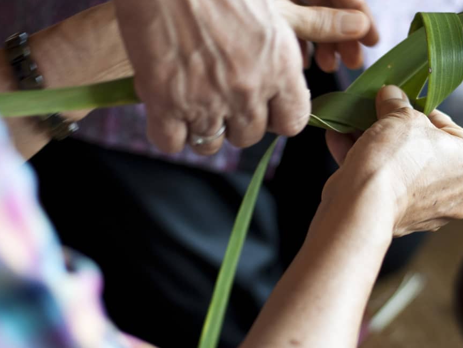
**Question:** camera to the dark bracelet @ (35, 83) distance pls
Give it in centimeters. Tell me briefly.
**Answer:** 59.1 cm.

